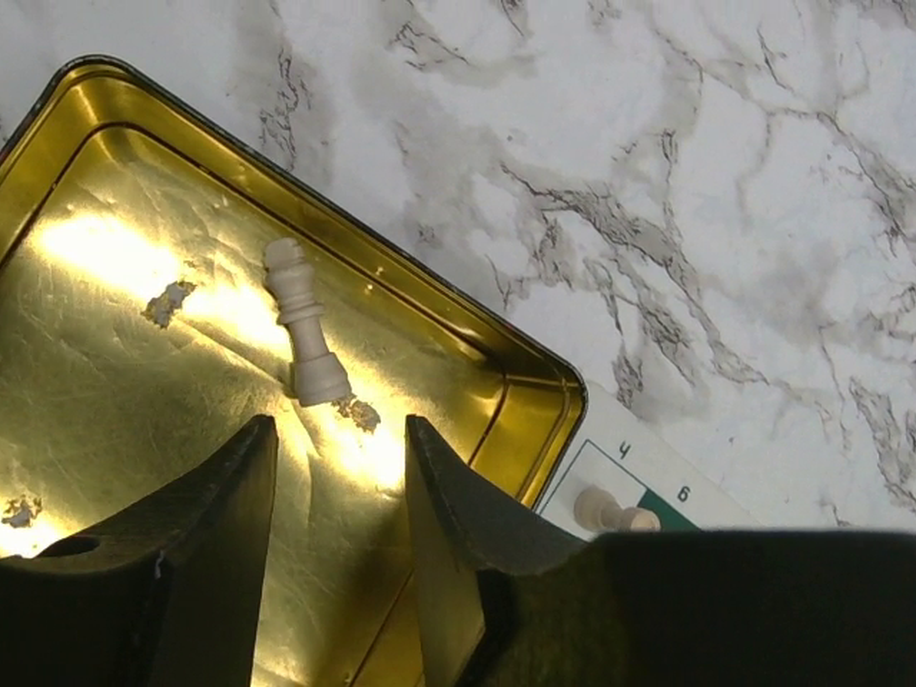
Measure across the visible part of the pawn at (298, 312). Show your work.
Real size ≈ 5.6 cm
Opposite edges: (275, 240), (327, 401)
Apparent size = √((327 - 275)² + (401 - 240)²) = 169 px
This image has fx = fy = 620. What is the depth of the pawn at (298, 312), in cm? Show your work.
Depth = focal length · real size / apparent size = 620 · 5.6 / 169 = 20.5 cm
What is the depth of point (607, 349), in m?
0.253
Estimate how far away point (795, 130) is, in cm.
28.2
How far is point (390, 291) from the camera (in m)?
0.221
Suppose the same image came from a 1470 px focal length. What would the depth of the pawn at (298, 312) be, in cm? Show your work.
Depth = focal length · real size / apparent size = 1470 · 5.6 / 169 = 48.7 cm
